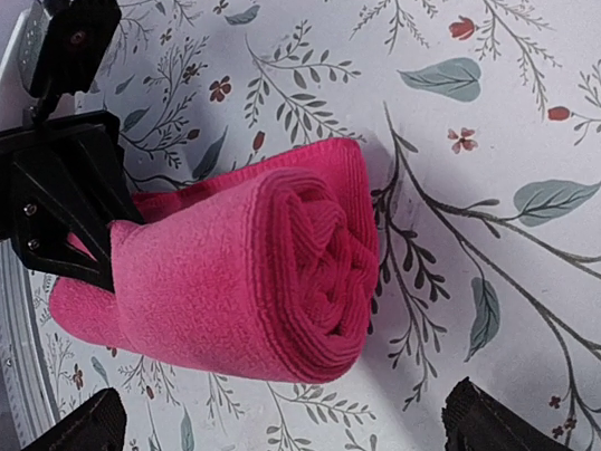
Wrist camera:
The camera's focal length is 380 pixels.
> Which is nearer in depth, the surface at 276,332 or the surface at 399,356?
The surface at 276,332.
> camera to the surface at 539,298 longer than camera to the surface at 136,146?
No.
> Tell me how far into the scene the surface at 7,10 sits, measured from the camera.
~48.9 cm.
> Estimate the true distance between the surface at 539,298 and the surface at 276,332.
~8.4 cm.
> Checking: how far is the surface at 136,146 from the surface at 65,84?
~9.4 cm.
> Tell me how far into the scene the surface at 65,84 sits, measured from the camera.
~14.0 cm.
